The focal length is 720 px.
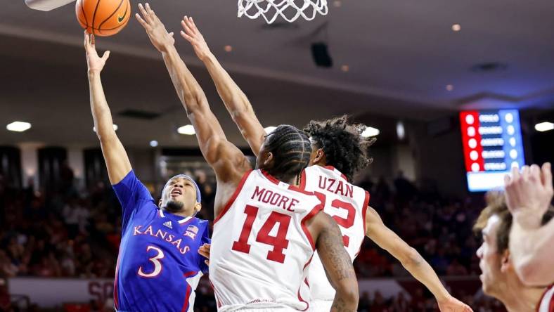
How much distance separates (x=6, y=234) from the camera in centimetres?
1323

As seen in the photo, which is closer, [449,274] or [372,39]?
[372,39]

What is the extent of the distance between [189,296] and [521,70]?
11.5 m

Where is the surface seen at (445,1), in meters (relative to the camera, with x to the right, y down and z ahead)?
(2.50, -2.31, 10.78)

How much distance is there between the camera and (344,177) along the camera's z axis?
157 inches

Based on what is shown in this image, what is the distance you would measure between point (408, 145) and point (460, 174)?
461cm

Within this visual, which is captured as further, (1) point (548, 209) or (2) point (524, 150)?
(2) point (524, 150)

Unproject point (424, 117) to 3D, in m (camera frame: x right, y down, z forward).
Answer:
(3.62, -0.96, 17.81)

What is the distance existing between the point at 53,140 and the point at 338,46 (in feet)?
34.0

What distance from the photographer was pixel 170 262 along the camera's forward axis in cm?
458

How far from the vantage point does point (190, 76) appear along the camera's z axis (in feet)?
12.3

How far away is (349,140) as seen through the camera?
4.21 metres

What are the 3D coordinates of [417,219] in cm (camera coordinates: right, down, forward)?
(338, 153, 1741)

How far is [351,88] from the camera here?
15117 millimetres

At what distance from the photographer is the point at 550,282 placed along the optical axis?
6.87ft

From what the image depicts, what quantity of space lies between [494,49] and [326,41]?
3.17 m

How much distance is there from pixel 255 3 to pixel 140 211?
5.87 feet

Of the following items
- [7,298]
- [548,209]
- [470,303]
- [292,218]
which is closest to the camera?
[548,209]

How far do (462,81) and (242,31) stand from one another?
545 cm

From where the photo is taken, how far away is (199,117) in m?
3.47

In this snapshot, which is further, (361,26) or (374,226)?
(361,26)

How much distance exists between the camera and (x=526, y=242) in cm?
206

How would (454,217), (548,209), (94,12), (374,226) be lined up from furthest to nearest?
(454,217), (94,12), (374,226), (548,209)
